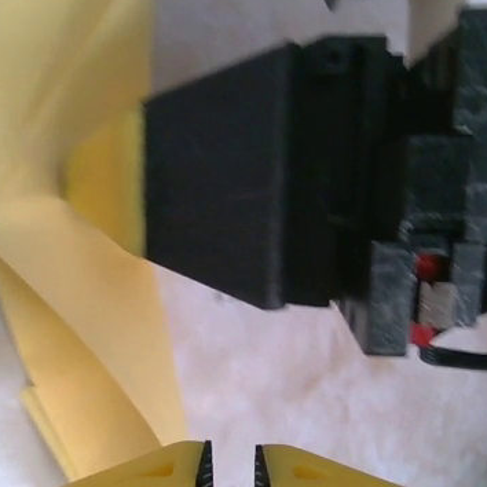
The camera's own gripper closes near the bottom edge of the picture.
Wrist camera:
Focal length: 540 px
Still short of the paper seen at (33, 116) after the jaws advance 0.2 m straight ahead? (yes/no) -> no
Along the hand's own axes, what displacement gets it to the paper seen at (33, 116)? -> 2.2 in to the left, then 1.8 in up, then 3.3 in forward
